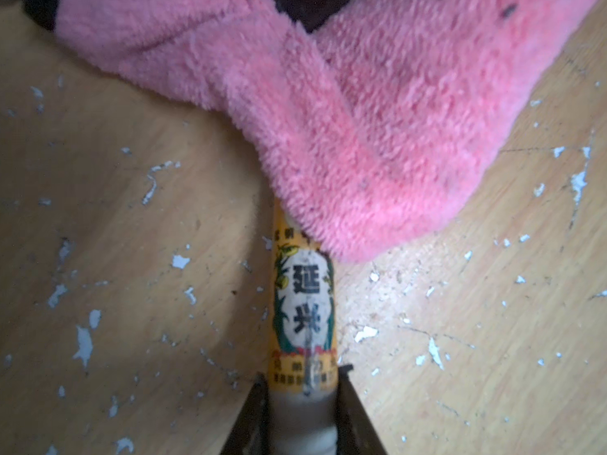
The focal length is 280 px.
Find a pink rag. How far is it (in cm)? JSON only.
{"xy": [376, 107], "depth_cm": 8.8}
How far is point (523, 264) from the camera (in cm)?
12.5
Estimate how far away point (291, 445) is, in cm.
7.9
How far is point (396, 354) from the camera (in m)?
0.119
